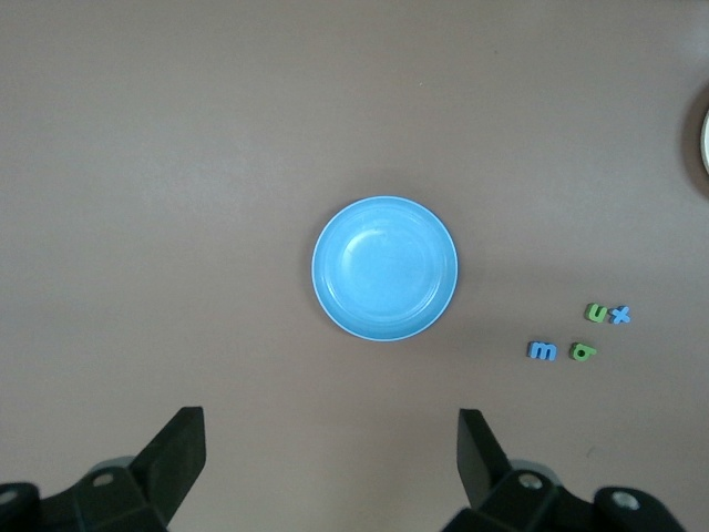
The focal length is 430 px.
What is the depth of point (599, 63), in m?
0.585
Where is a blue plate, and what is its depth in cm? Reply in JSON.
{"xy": [384, 259], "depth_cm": 60.6}
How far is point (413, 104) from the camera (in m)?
0.587
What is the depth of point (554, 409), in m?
0.642
